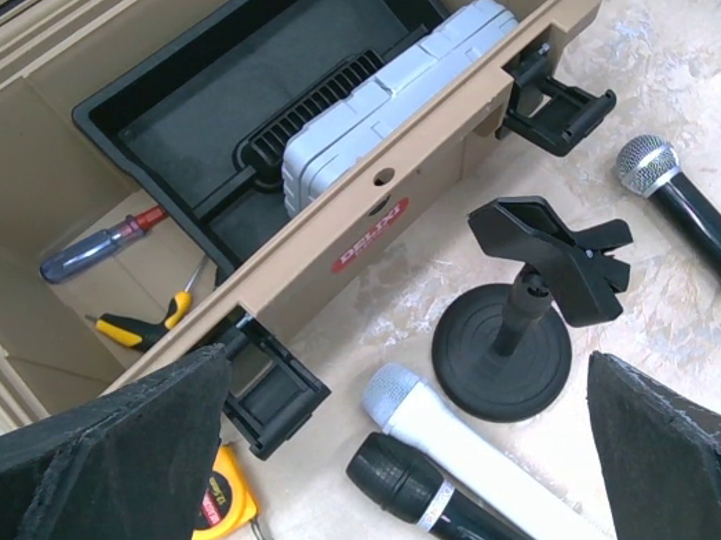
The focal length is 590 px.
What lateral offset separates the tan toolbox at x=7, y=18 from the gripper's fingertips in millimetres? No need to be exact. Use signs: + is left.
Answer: +257
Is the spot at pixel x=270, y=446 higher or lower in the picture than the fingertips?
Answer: lower
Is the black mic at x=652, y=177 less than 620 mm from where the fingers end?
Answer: yes
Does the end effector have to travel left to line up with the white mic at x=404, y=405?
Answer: yes
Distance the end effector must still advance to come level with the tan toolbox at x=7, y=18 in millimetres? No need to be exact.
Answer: 273
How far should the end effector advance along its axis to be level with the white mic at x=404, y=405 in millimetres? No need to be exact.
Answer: 122
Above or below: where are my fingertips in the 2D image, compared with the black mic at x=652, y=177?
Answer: below
